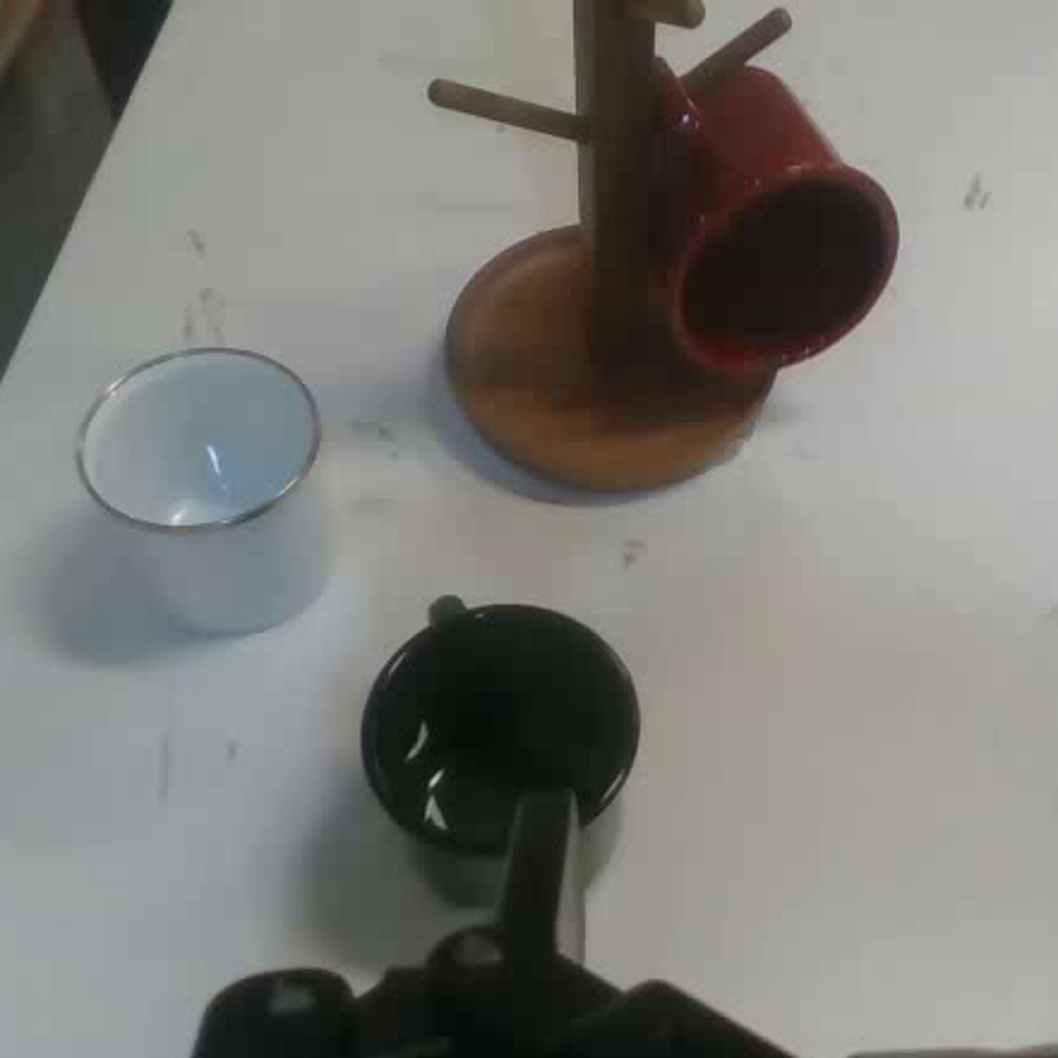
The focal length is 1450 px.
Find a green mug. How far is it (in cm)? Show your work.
Position in the image: (500, 725)
Opposite edges: (362, 714), (636, 747)
Apparent size = sqrt((636 - 362)^2 + (747 - 714)^2) = 276 px
Physical size ≈ 9.0 cm
Depth = focal length * physical size / apparent size = 1450 * 9.0 / 276 = 47.3 cm
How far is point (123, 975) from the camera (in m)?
0.504
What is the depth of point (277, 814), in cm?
53.7
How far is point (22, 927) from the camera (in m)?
0.512
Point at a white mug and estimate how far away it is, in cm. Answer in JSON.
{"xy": [205, 476], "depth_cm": 57.4}
